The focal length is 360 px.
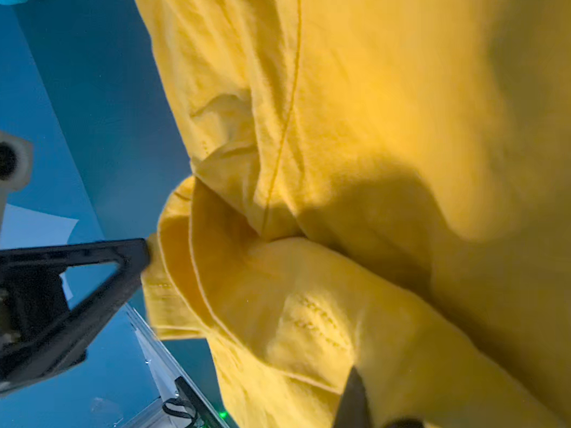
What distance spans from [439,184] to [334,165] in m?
0.04

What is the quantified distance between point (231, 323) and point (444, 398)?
81mm

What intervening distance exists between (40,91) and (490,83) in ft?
1.94

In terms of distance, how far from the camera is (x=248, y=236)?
0.530 ft

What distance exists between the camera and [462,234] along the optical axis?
0.09 metres

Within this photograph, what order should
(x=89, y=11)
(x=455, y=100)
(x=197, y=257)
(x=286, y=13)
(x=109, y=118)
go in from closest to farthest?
(x=455, y=100), (x=286, y=13), (x=197, y=257), (x=89, y=11), (x=109, y=118)

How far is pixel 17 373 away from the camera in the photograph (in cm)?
20.1

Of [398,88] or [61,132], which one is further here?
[61,132]

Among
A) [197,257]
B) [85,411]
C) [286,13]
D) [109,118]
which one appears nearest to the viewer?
[286,13]

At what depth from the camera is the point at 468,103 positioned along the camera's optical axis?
75 millimetres

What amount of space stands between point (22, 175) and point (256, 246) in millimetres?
165

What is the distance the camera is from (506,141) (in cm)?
7.4

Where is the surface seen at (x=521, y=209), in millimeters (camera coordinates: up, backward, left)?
(1, -78, -57)

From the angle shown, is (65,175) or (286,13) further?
(65,175)

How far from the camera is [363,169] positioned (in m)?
0.11

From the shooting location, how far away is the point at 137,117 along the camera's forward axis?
300 mm

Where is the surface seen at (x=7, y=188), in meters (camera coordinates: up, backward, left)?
(0.015, -0.238, 0.148)

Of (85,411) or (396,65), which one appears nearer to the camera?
(396,65)

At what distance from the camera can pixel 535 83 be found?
66mm

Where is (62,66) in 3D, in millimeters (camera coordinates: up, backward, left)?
(141, -410, 216)

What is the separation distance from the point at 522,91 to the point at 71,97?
468 mm

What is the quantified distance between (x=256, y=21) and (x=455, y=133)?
0.242 ft

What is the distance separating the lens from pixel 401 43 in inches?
3.16
